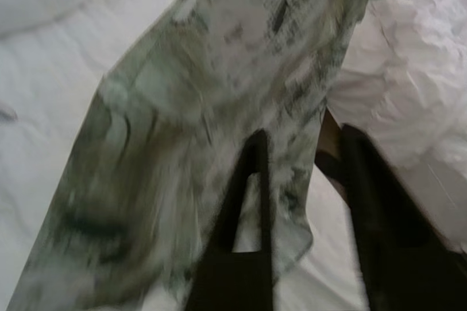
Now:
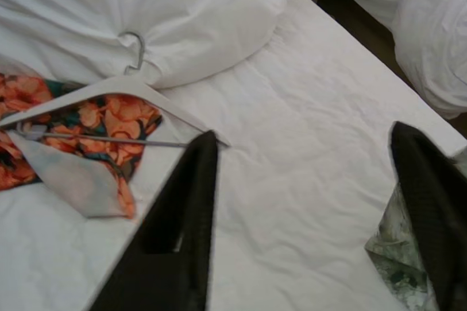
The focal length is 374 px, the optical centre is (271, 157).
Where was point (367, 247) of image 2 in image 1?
hidden
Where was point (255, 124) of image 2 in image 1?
[50, 95]
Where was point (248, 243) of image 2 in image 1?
[15, 225]
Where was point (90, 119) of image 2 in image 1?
out of view
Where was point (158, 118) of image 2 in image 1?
out of view
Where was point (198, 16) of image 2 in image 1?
out of view
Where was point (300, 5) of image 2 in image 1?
out of view
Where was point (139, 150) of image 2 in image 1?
out of view
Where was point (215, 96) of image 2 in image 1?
[5, 59]
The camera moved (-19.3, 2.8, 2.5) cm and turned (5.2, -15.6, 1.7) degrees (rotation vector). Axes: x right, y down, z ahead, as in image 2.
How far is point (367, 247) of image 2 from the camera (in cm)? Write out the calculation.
Match in image 1: hidden, so can't triangulate
Depth ≈ 63.1 cm
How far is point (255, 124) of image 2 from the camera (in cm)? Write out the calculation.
Match in image 1: (50, 95)
Lens distortion: small
Corrected for the turn = (50, 95) rotated by (-5.2, 15.6, -1.7) degrees = (171, 139)
Parallax in x = 171 − 255 = -84 px
Pixels from centre = 171 − 271 = -100 px
Depth = (focal length × move right − pixels from centre × move ahead) / parallax = (374 × (-19.3) − (-100) × 2.5) / (-84) = (-7218.2 − (-250)) / (-84) = -6968.2 / (-84) = 83.0 cm
